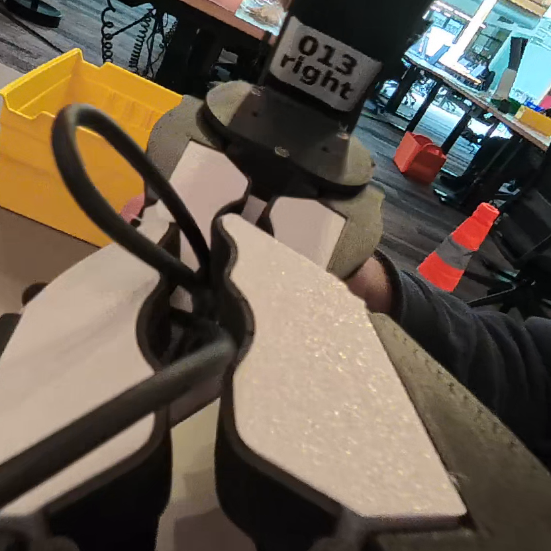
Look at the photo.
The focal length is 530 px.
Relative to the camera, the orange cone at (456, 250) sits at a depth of 144 centimeters.
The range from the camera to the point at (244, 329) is 9 centimeters.
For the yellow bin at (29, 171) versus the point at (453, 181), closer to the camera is the yellow bin at (29, 171).
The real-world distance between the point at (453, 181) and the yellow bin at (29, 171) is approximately 496 centimeters.
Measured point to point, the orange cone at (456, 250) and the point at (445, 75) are 422 centimeters apart.
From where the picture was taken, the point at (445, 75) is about 513 centimeters away.
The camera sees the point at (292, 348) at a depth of 9 centimeters.
